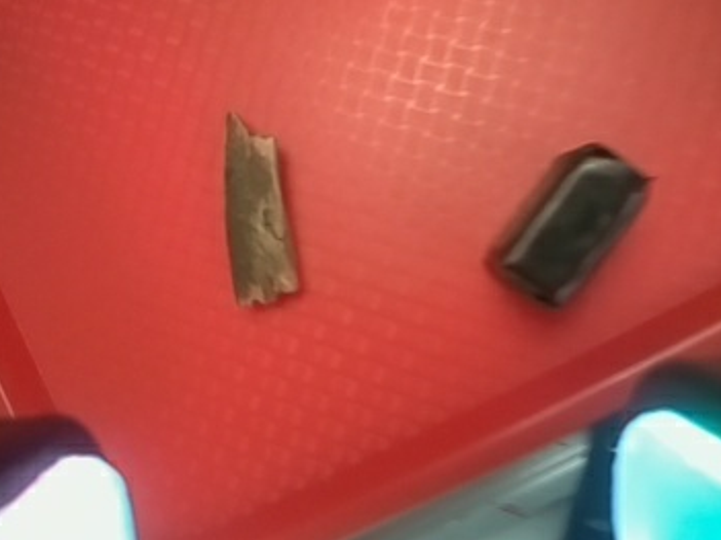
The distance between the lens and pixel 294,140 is 0.24 m.
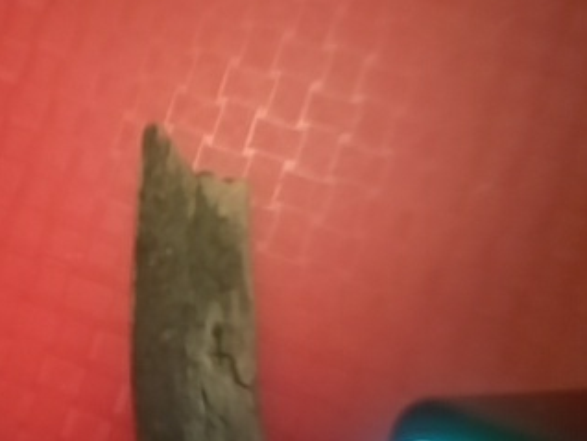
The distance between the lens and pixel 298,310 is 0.12 m.
